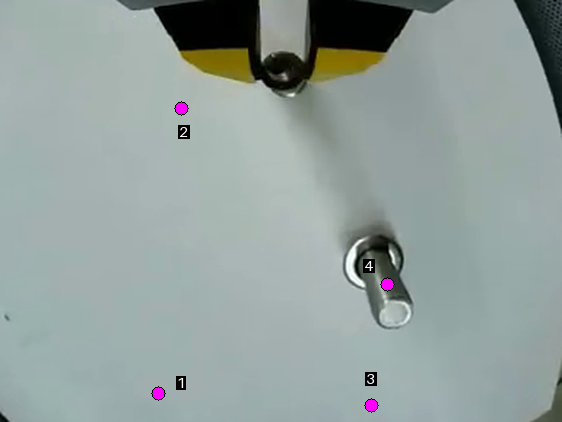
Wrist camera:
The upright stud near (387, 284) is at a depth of 14 cm.
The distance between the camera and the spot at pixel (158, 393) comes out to 26 cm.
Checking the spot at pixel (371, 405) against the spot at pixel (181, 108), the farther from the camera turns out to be the spot at pixel (371, 405).
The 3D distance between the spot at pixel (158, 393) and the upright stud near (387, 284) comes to 26 cm.
